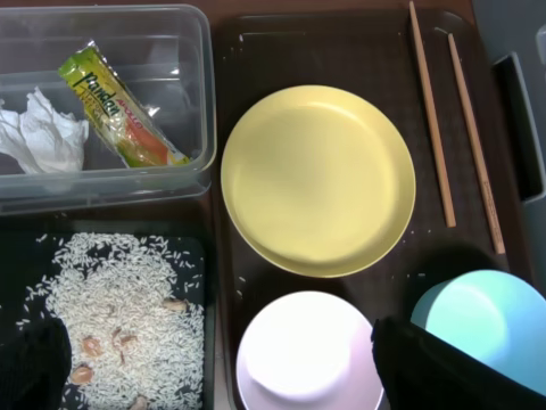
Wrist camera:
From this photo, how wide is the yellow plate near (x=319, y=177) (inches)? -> Maybe 7.2 in.
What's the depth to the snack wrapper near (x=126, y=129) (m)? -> Around 0.339 m.
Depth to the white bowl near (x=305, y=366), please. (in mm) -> Approximately 326 mm.
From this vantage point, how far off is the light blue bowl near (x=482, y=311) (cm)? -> It's 34.2 cm away.
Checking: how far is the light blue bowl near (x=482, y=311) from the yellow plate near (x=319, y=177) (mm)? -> Close to 196 mm.
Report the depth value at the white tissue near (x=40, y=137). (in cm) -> I'd say 32.6 cm.
